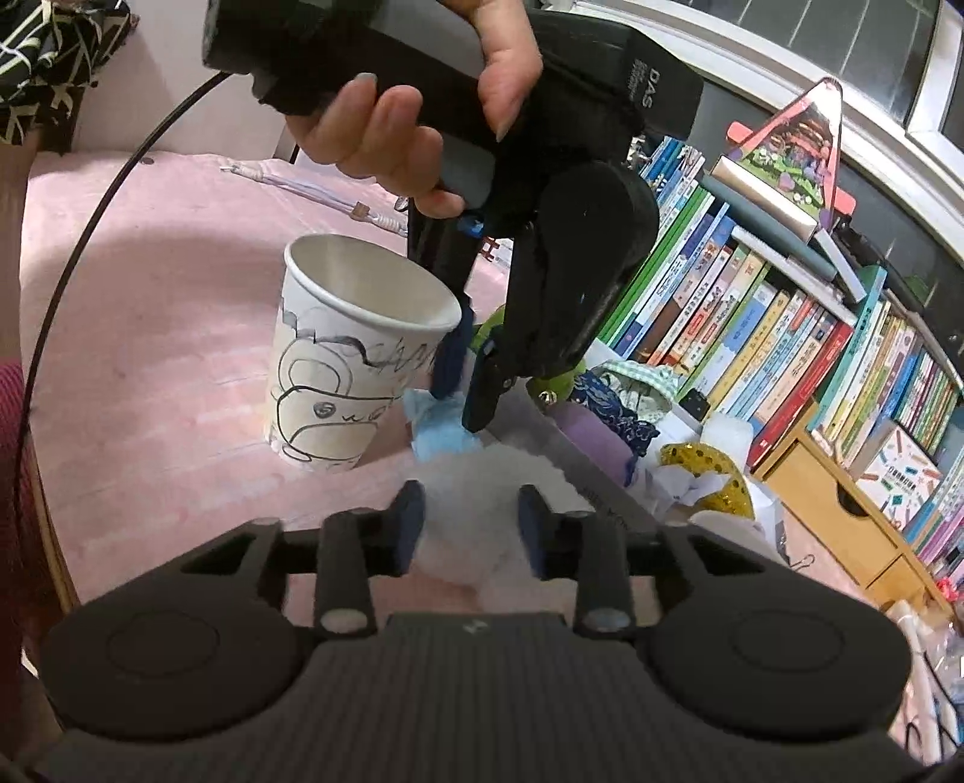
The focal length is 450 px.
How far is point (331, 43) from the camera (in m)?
0.09
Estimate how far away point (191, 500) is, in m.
0.15
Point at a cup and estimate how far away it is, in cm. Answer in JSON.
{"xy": [363, 316], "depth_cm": 14.4}
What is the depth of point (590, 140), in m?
0.13
